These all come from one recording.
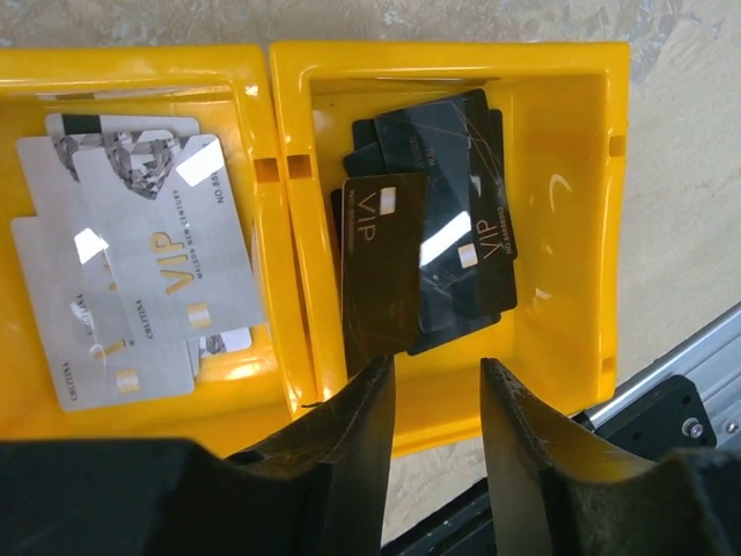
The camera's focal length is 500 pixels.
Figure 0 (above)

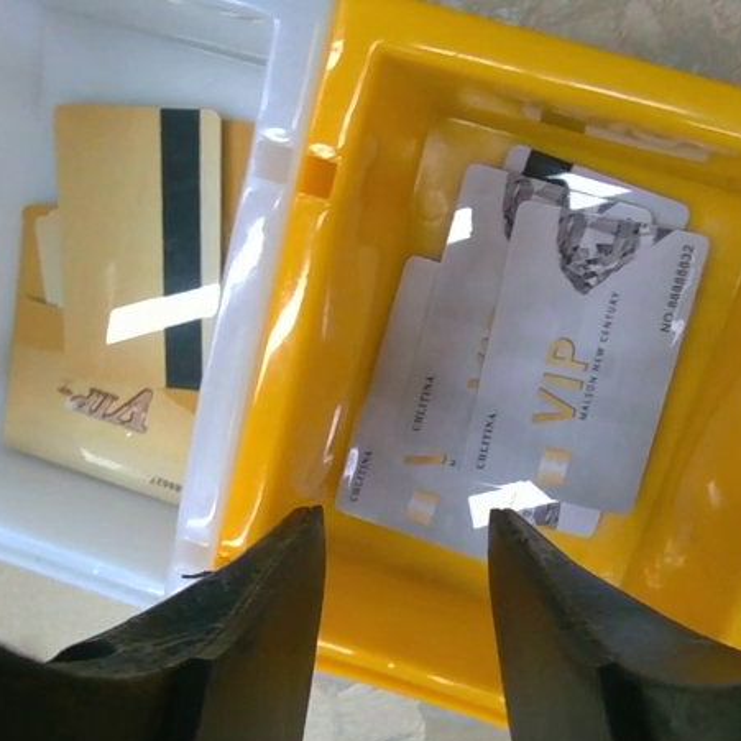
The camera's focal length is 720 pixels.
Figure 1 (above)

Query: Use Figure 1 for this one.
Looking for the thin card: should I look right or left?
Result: right
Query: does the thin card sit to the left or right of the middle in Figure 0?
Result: left
